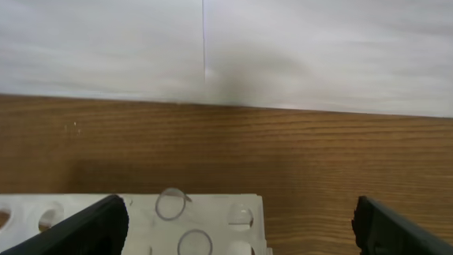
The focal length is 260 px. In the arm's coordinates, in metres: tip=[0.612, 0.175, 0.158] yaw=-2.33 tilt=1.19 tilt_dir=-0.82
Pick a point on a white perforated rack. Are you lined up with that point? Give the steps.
White perforated rack: at (241, 253)
Going straight down, the gripper lands at: (231, 246)
Gap right in the picture: about 0.007 m
Gap up in the picture: about -0.004 m
Picture right, in the arm's axes = (cos(yaw), sin(yaw)) = (cos(-2.33), sin(-2.33)) = (-0.688, -0.725)
Picture up, in the arm's axes = (-sin(yaw), cos(yaw)) = (0.725, -0.688)
Move = gap right * picture right + gap up * picture up = 0.007 * (-0.688, -0.725) + (-0.004) * (0.725, -0.688) = (-0.008, -0.002) m
Goal = tip + move = (0.612, 0.175) + (-0.008, -0.002) = (0.604, 0.173) m
Distance to move = sqrt((-0.008)^2 + (-0.002)^2) = 0.008 m
Lined up (within 0.02 m)? 0.008 < 0.02, so yes
